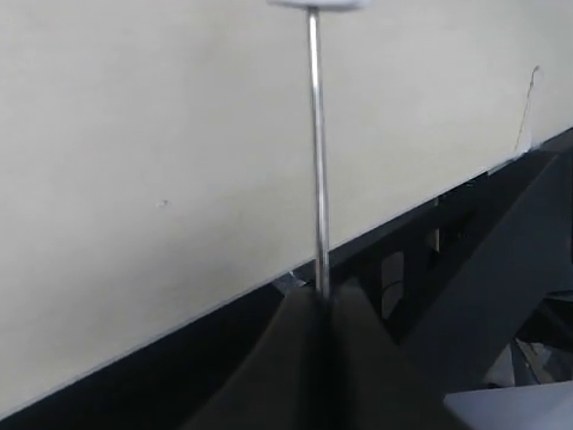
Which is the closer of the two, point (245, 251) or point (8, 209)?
point (8, 209)

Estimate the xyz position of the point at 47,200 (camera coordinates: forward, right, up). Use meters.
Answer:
(0.187, -0.073, 0.005)

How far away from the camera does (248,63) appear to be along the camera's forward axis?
0.774 ft

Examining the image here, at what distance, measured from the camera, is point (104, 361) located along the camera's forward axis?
20.8 cm

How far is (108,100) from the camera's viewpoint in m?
0.196

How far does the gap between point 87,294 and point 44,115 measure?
5.9cm

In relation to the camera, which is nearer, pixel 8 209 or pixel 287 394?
pixel 287 394

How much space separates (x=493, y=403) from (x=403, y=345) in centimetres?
12.4

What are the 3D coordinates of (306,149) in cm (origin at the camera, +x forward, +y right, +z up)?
(26.6, 0.9, 3.0)

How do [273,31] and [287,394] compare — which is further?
[273,31]

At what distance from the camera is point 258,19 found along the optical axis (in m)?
0.237

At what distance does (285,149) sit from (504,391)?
7.88 inches

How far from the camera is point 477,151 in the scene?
38.2 centimetres

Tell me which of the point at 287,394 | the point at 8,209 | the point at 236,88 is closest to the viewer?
the point at 287,394

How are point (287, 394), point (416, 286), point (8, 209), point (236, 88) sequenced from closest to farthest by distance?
point (287, 394) → point (8, 209) → point (236, 88) → point (416, 286)

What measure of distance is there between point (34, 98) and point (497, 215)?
35.0 cm

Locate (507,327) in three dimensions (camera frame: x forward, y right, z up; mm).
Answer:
(483, 182, -92)

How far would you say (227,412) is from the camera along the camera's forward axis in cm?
7.6

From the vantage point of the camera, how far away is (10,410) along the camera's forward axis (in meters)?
0.187

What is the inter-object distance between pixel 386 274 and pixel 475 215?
10.3 cm

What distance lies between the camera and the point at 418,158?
1.092ft

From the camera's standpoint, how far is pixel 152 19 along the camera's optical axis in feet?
0.668
